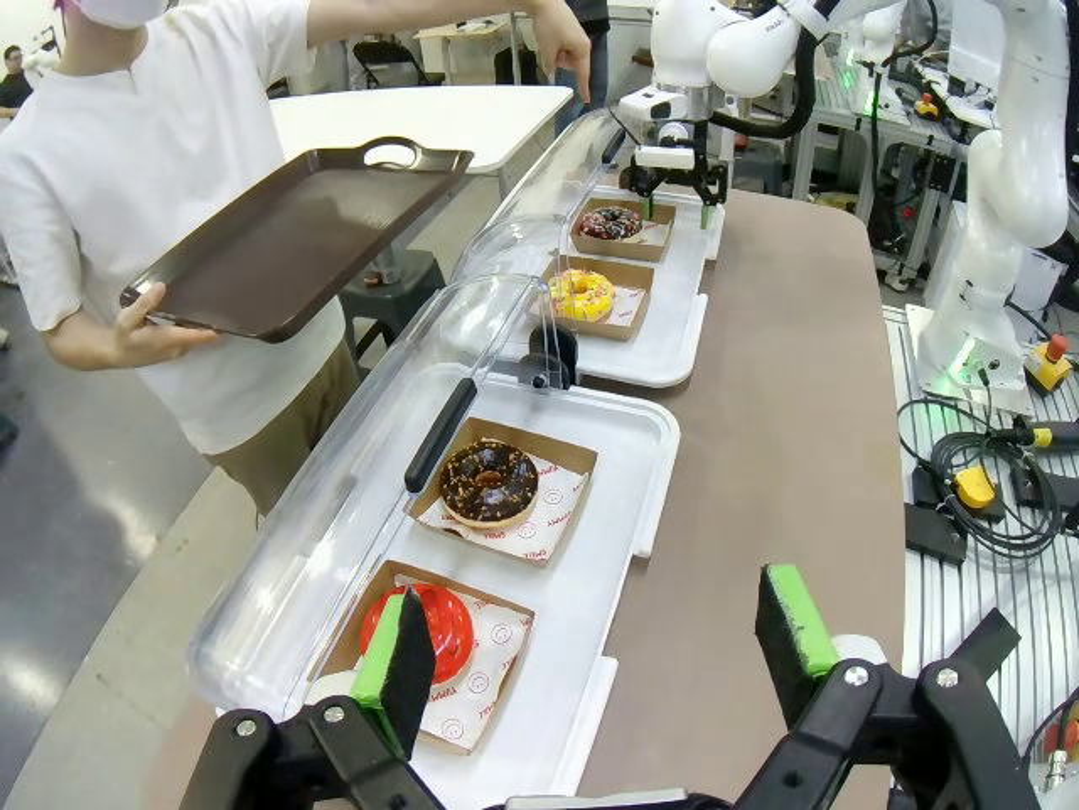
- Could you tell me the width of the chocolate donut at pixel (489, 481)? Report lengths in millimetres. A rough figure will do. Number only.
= 91
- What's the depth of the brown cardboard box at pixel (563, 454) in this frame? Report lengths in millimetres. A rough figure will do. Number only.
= 594
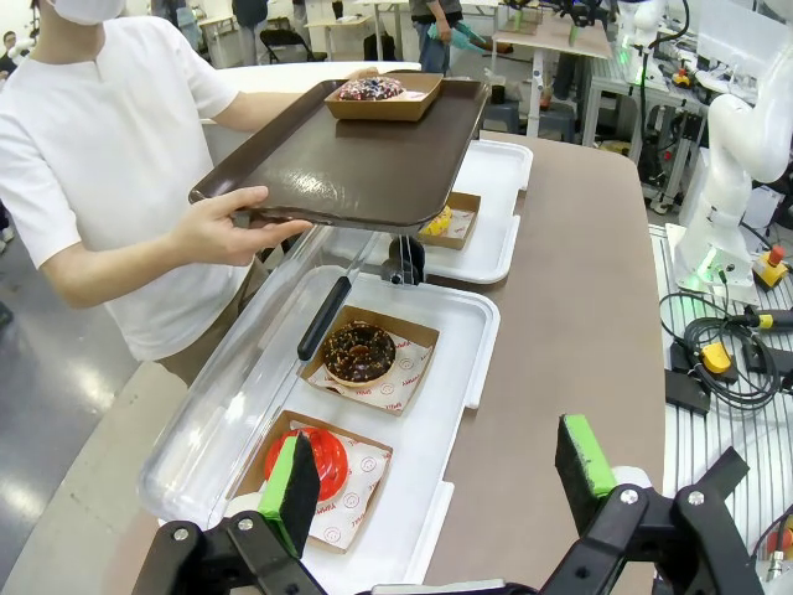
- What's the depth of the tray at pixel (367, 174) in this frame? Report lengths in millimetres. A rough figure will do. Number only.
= 493
